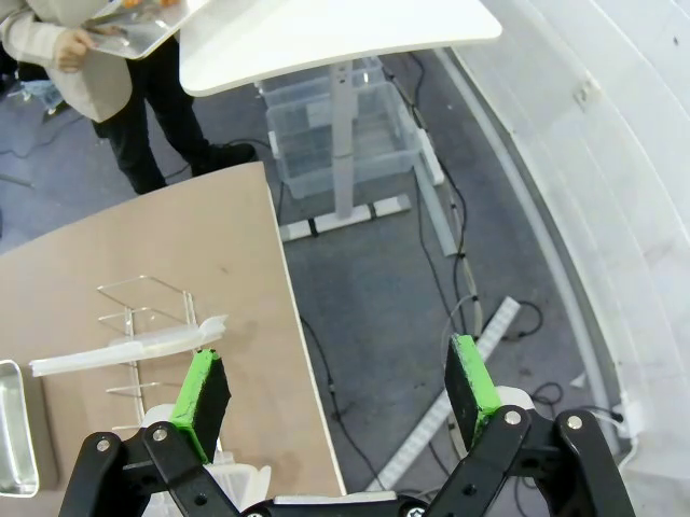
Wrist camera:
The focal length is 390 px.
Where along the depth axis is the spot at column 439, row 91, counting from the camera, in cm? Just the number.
166

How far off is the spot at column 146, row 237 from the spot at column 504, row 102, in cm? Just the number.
150

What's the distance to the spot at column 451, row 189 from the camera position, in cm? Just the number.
148

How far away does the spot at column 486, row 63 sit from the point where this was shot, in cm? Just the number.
146

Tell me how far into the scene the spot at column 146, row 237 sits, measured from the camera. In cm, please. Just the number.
48

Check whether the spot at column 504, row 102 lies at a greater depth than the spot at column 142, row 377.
Yes

